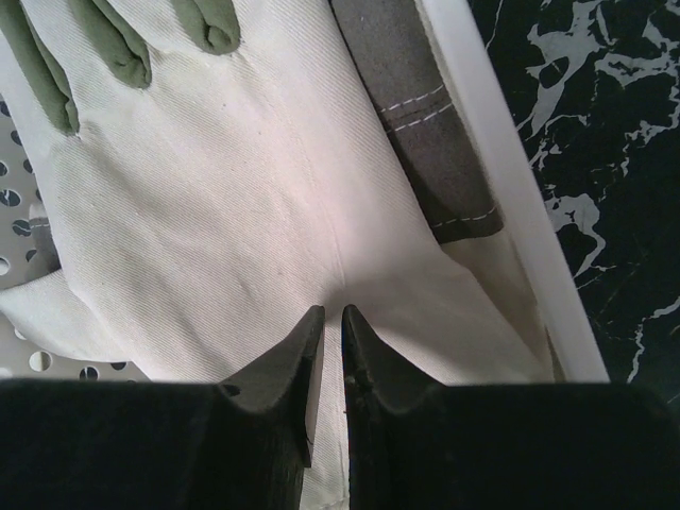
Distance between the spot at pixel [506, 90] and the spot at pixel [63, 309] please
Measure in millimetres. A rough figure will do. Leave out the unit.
184
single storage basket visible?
Yes.
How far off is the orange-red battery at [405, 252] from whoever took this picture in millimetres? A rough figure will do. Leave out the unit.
Not in frame.
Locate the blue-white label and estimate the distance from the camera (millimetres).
No blue-white label in this image.
